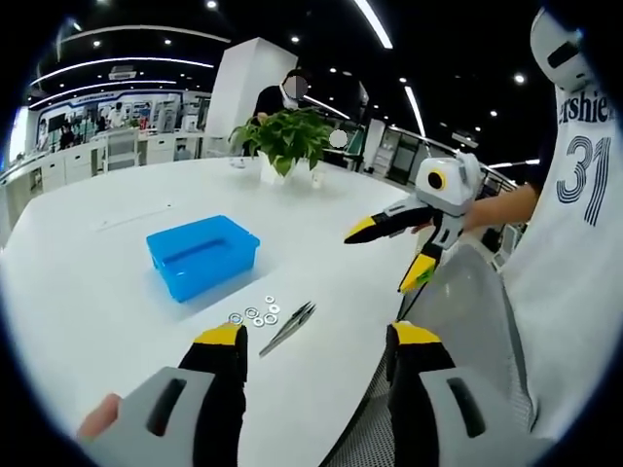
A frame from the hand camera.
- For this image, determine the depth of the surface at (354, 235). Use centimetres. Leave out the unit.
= 24
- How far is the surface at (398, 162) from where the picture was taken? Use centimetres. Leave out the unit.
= 528
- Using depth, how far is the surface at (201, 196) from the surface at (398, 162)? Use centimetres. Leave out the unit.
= 578
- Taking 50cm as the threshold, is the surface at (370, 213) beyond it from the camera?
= yes
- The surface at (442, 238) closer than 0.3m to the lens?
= yes
